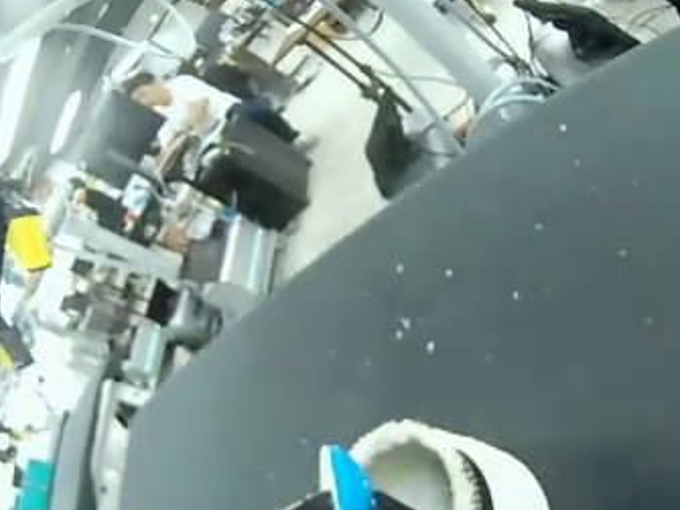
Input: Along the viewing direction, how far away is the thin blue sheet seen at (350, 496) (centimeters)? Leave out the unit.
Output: 9.2
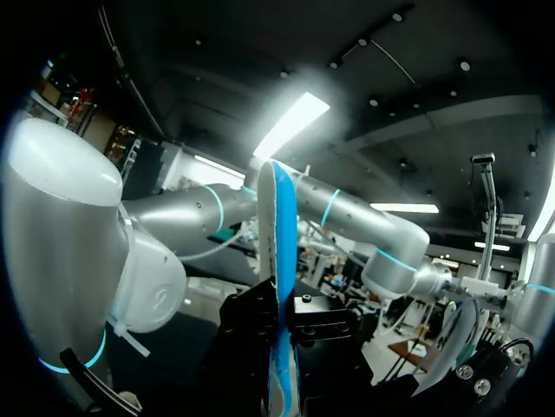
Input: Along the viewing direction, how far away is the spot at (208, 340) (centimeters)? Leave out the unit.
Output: 49.2
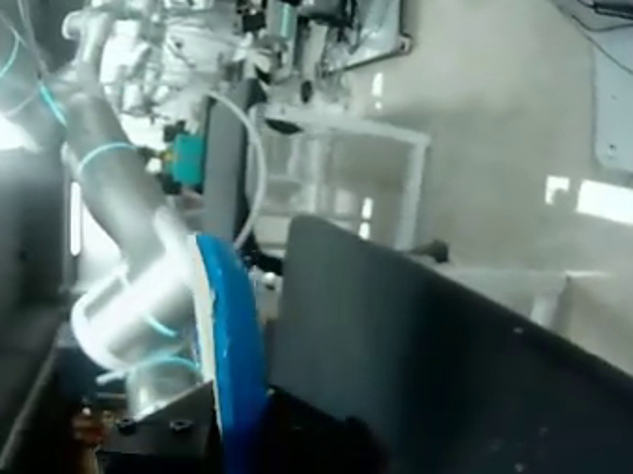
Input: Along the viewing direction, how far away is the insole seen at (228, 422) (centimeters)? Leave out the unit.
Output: 8.4
